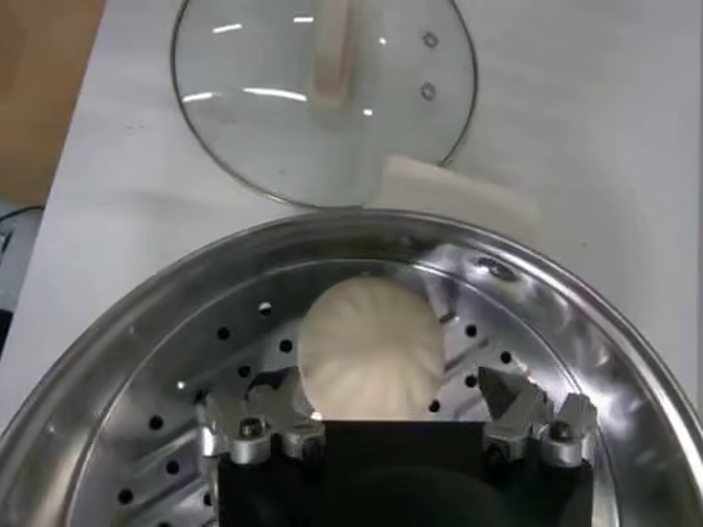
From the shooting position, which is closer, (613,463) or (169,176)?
(613,463)

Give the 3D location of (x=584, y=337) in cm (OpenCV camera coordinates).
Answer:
(10.5, 3.3, 20.6)

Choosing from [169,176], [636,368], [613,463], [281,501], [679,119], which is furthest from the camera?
[679,119]

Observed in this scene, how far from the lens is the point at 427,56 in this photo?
0.456 metres

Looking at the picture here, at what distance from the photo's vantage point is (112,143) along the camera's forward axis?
1.388 feet

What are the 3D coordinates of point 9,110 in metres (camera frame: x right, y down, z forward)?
(-0.802, -0.357, 1.120)

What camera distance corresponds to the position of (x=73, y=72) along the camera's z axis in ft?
3.781

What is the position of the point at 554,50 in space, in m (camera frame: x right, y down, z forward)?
(0.209, -0.218, 0.473)

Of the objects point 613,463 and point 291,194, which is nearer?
point 613,463

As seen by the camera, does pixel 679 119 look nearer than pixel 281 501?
No

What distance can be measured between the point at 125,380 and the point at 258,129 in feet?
0.922

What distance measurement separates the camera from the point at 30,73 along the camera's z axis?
3.744 ft

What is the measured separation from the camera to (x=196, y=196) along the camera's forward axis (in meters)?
0.414

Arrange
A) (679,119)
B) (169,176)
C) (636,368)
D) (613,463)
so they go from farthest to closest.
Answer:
(679,119) → (169,176) → (613,463) → (636,368)

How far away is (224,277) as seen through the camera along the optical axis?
0.215 metres

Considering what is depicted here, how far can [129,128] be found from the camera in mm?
427

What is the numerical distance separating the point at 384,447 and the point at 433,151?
337 mm

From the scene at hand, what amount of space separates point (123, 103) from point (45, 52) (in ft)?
3.186

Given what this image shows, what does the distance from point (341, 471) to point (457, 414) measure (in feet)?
0.451

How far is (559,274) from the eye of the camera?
19.8 centimetres

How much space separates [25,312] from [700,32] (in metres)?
0.722

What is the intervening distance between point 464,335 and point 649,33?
44.9cm

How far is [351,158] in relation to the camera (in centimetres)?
43.1
